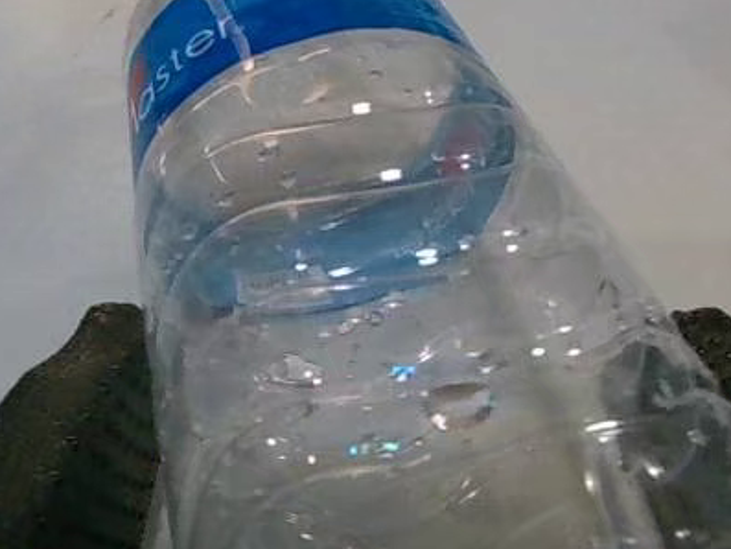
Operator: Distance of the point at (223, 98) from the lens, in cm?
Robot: 9.0 centimeters.
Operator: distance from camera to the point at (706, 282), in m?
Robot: That's 0.108 meters.
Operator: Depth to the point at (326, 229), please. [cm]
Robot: It's about 7.9 centimeters away.
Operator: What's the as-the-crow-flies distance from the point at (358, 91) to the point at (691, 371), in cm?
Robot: About 4.8 centimeters.
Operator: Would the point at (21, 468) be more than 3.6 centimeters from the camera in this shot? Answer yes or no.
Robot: yes
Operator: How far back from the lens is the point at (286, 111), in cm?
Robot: It's 8.7 centimeters away.
